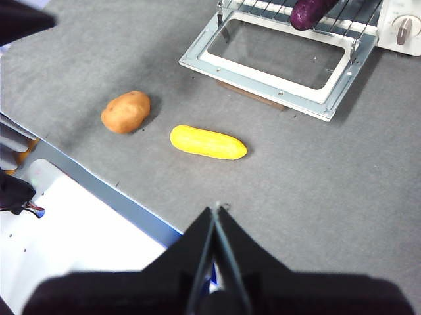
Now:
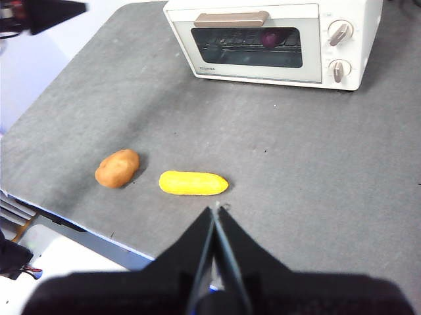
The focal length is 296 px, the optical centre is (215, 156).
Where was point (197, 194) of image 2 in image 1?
[211, 156]
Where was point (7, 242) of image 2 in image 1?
[7, 178]
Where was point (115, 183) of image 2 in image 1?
[122, 129]
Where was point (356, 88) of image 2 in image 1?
[420, 54]
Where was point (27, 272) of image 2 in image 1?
[30, 210]
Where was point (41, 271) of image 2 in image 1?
[43, 210]
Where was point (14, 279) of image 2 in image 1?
[17, 214]
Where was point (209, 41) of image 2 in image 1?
out of view
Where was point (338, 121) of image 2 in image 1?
[389, 92]
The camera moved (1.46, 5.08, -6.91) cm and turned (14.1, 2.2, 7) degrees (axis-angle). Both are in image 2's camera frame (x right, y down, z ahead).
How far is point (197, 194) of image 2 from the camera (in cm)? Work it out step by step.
In image 1: (211, 156)
Lens distortion: small
With the camera's turn undone = (211, 156) rotated by (-14.1, -2.2, -7) degrees = (204, 231)
Shift in y = 231 - 194 = 37 px
Pixels from centre = 231 - 156 = 75 px
Depth = (focal length * move down - pixels from centre * move ahead) / shift = (296 * 5.08 - 75 * (-6.91)) / 37 = (1503.68 - (-518.25)) / 37 = 2021.93 / 37 = 54.6 cm
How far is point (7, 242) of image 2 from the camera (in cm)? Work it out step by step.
In image 1: (7, 178)
Lens distortion: small
With the camera's turn undone = (7, 178) rotated by (-14.1, -2.2, -7) degrees = (-15, 285)
Shift in y = 285 - 242 = 43 px
Pixels from centre = 285 - 156 = 129 px
Depth = (focal length * move down - pixels from centre * move ahead) / shift = (296 * 5.08 - 129 * (-6.91)) / 43 = (1503.68 - (-891.39)) / 43 = 2395.07 / 43 = 55.7 cm
